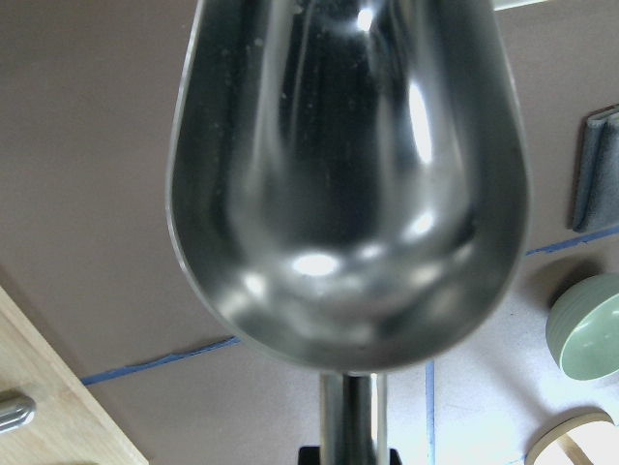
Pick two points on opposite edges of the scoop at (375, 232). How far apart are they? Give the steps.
True size ≈ 11.7 cm
Edge pixels: (171, 232), (523, 232)
Size in pixels = 523 − 171 = 352 px
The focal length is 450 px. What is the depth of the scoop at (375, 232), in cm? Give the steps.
Depth = focal length × true size / size in pixels = 450 × 11.7 / 352 = 15.0 cm
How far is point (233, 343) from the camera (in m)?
0.422
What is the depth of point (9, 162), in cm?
29.4
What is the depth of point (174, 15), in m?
0.275
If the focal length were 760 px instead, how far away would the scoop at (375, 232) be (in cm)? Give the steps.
Depth = focal length × true size / size in pixels = 760 × 11.7 / 352 = 25.3 cm
